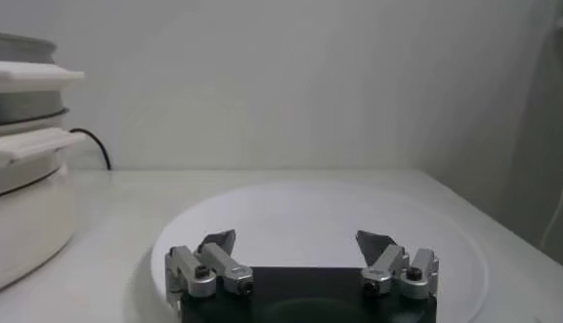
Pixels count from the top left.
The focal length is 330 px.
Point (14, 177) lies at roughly 27.9 cm from the camera.
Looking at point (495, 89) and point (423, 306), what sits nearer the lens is point (423, 306).
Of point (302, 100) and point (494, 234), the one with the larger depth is point (302, 100).
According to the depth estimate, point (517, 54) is 61.3 cm from the camera.
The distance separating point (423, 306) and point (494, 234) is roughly 33.7 cm.
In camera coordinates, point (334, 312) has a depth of 13.1 cm.
